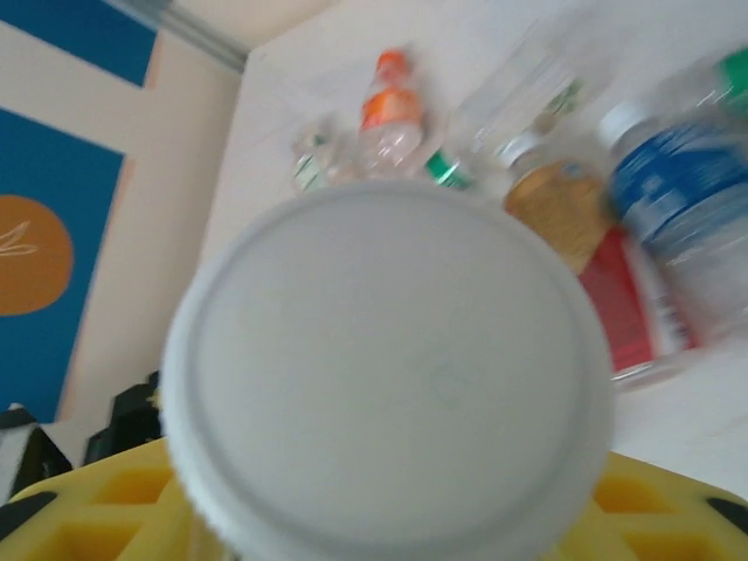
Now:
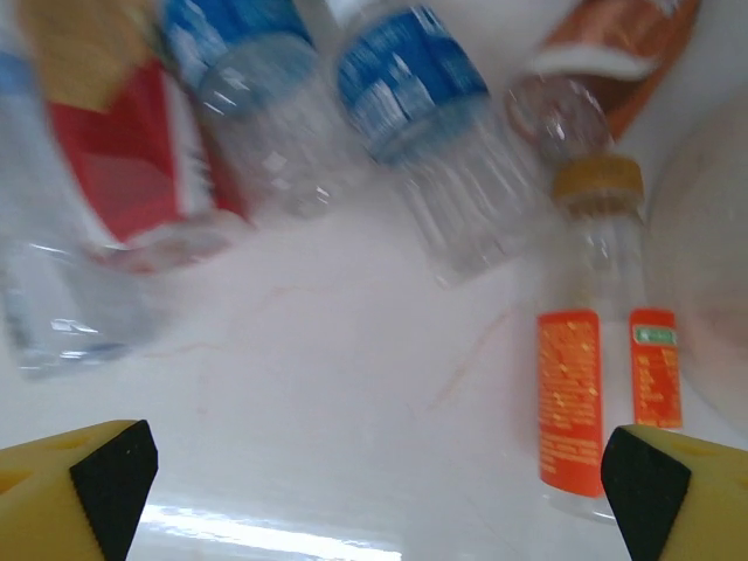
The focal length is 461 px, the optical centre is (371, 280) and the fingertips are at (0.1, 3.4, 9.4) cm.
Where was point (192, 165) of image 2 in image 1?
[662, 314]
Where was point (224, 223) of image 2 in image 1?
[683, 356]
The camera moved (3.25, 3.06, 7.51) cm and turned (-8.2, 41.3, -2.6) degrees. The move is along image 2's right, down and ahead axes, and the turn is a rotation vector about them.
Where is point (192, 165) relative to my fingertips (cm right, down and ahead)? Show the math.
Match in image 1: (662, 314)
Lens distortion: small
With the camera's turn undone = (662, 314) rotated by (8.2, -41.3, 2.6) degrees = (297, 249)
Parallax in x = 297 - 192 = 105 px
Pixels from centre = 297 - 371 = -74 px
Depth = (focal length * move right - pixels from centre * move ahead) / parallax = (461 * 3.25 - (-74) * 7.51) / 105 = (1498.25 - (-555.74)) / 105 = 2053.99 / 105 = 19.6 cm
Right of the camera = (x - centre x) * depth / focal length = (192 - 371) * 19.6 / 461 = -7.6 cm
Down from the camera = (y - centre y) * depth / focal length = (165 - 280) * 19.6 / 461 = -4.9 cm
Offset = (right, down, depth) - fingertips = (-7.6, -4.9, 19.6) - (0.1, 3.4, 9.4) = (-7.7, -8.3, 10.2) cm
Would closing now pinch that exact spot? no
